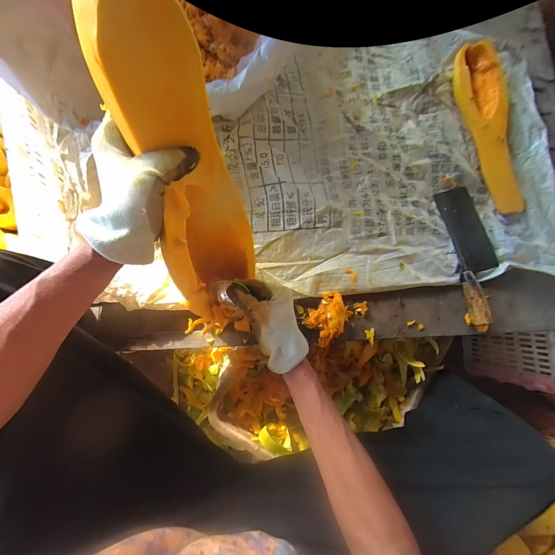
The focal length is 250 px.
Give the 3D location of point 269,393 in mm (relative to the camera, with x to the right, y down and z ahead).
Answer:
(-14, 215, 469)

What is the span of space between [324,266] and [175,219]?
0.256 meters

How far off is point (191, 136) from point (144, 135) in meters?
0.040

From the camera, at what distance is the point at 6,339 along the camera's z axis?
19.9cm

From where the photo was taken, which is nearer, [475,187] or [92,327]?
[92,327]

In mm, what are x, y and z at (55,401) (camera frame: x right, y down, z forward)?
(-230, 129, 263)

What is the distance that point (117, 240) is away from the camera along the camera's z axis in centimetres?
21.6

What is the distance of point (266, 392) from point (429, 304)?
0.340 metres

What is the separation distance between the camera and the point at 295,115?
44.0cm

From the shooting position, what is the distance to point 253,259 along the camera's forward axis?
0.364 m

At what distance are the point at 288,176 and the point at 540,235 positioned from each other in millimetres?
477

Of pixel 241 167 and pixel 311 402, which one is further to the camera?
pixel 241 167

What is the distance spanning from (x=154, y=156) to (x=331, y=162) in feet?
1.069

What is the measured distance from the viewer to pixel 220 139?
16.52 inches

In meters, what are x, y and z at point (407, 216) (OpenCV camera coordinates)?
(0.233, -0.108, 0.454)

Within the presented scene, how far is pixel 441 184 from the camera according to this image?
1.553 ft

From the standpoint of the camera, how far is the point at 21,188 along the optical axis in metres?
0.440

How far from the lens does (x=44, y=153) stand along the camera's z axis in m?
0.506

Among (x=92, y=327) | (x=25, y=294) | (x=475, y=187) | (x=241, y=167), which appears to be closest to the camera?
(x=25, y=294)

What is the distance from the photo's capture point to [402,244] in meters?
0.453

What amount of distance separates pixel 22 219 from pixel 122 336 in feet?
0.932

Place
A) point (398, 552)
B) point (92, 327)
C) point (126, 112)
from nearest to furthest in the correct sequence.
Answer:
point (126, 112), point (398, 552), point (92, 327)

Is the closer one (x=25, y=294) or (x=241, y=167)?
(x=25, y=294)
